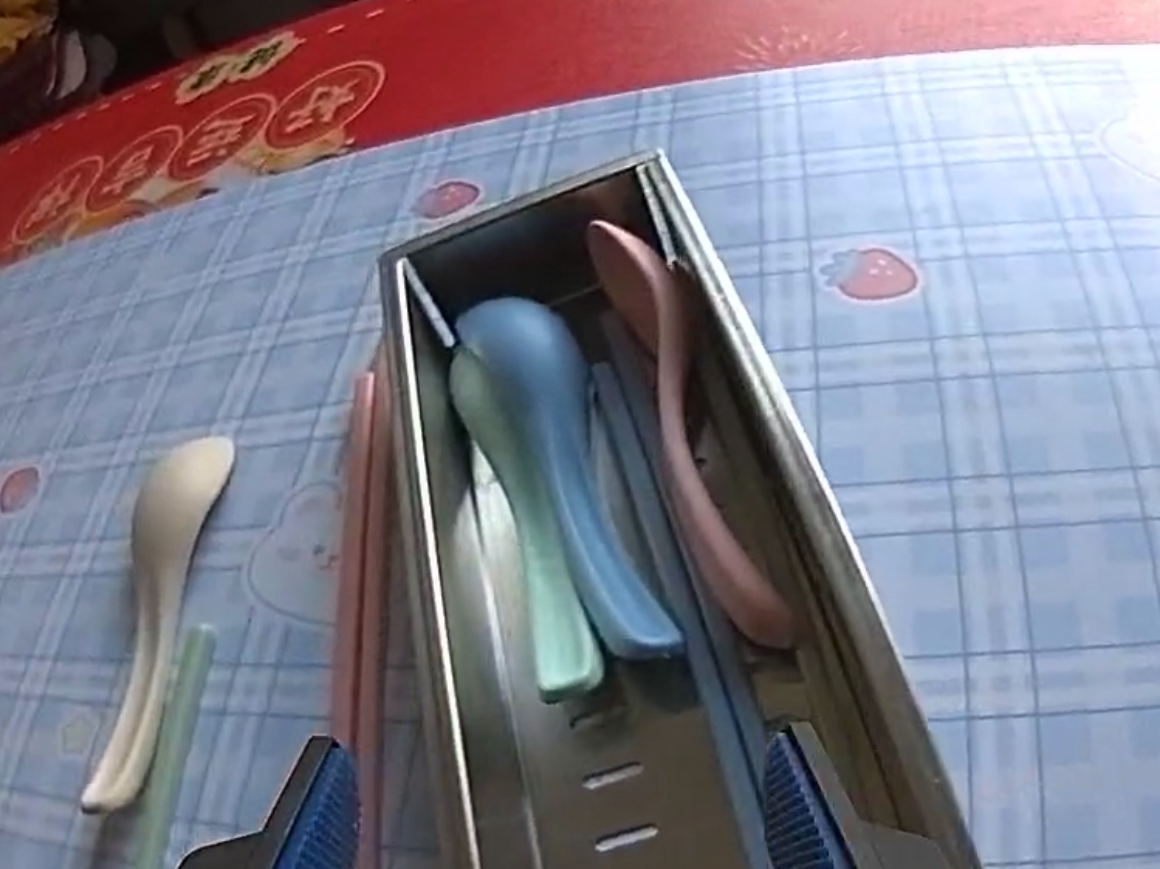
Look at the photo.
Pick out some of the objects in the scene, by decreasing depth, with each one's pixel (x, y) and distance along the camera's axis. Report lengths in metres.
white spoon: [180, 490], 0.307 m
blue spoon: [528, 355], 0.273 m
pink spoon: [638, 284], 0.266 m
green spoon: [567, 649], 0.228 m

